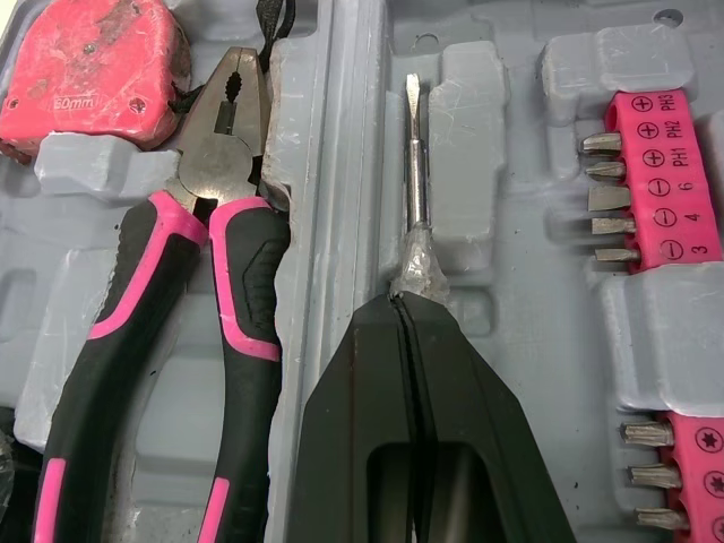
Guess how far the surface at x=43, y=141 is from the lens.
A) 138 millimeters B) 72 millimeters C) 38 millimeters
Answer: A)
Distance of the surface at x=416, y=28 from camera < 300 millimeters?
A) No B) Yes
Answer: B)
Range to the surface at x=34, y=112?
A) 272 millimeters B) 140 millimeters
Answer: B)
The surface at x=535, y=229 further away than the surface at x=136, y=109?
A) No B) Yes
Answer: A)
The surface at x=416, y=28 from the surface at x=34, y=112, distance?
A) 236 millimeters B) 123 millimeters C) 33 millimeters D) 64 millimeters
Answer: B)
